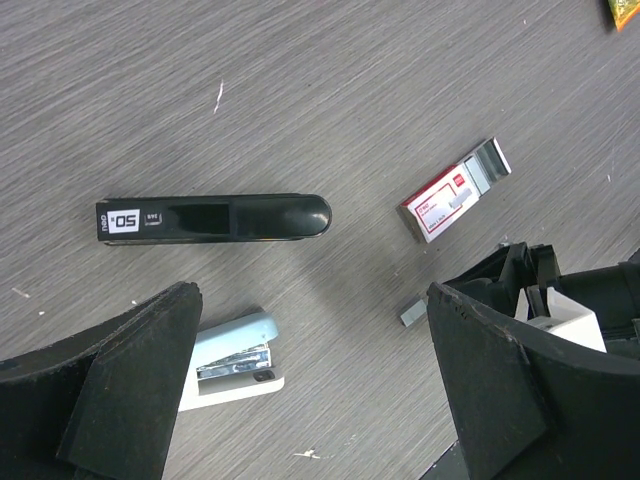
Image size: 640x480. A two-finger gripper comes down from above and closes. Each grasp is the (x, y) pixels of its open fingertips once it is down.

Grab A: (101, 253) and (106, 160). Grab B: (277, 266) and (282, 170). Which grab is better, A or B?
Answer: B

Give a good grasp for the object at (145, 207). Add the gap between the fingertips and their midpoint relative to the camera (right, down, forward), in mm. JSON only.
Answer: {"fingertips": [[213, 181], [215, 257]], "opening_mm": 50, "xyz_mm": [-71, -15, 261]}

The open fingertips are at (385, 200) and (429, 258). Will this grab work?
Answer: No

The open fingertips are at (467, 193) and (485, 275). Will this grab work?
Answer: No

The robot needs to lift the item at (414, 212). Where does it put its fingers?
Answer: [[439, 159], [469, 216]]

